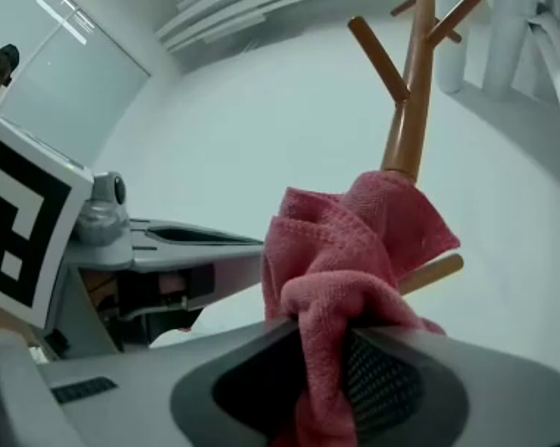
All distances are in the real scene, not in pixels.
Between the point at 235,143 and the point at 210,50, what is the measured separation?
4.536ft

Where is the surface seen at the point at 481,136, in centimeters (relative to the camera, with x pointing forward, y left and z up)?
(50.5, -64.1, 28.4)

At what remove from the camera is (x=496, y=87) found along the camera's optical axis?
1.598 feet

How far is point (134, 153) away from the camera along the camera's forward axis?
1709mm

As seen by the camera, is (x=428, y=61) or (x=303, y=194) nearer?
(x=303, y=194)

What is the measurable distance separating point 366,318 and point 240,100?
1.332m

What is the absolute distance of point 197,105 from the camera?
1408 millimetres

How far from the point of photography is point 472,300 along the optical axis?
432mm

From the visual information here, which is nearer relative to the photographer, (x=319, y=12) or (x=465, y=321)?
(x=465, y=321)

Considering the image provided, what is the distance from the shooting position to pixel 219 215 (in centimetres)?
97.4

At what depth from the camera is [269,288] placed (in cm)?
12.9

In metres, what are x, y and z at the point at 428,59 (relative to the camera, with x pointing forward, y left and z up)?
(0.161, -0.145, 0.170)

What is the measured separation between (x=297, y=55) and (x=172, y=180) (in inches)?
39.58

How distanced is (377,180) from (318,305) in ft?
0.214

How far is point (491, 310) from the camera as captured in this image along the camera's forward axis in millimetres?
398

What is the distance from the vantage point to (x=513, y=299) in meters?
0.372

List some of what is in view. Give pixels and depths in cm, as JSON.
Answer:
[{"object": "pole", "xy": [407, 122], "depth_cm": 15.2}]

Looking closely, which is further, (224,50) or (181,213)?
(224,50)
